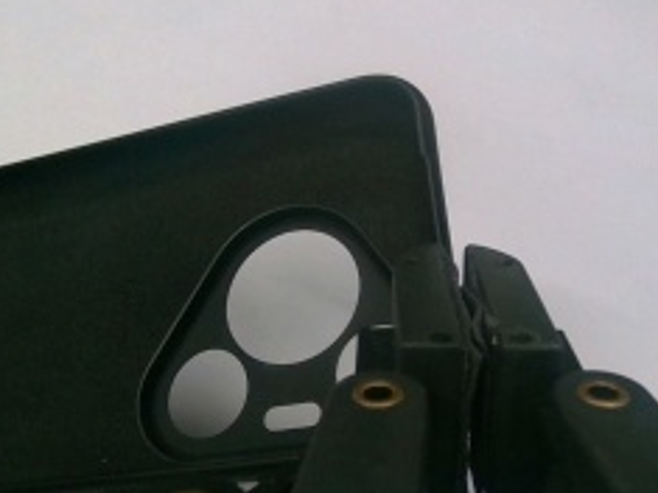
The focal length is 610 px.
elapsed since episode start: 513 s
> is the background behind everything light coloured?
Yes, the background is a plain pale, whitish colour.
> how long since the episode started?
It has been 513 s since the episode started.
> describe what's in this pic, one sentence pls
A dark phone case with camera cutouts sits next to or between the black jaws of a gripper, against a plain pale background.
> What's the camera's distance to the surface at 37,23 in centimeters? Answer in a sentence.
I'd say 30.2 centimeters.
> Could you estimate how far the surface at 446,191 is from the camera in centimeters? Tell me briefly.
Maybe 23.1 centimeters.
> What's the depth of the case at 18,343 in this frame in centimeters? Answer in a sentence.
That's 13.6 centimeters.
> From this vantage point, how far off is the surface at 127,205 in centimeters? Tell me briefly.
Depth: 14.8 centimeters.
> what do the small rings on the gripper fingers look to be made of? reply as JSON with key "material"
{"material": "brass-coloured metal"}
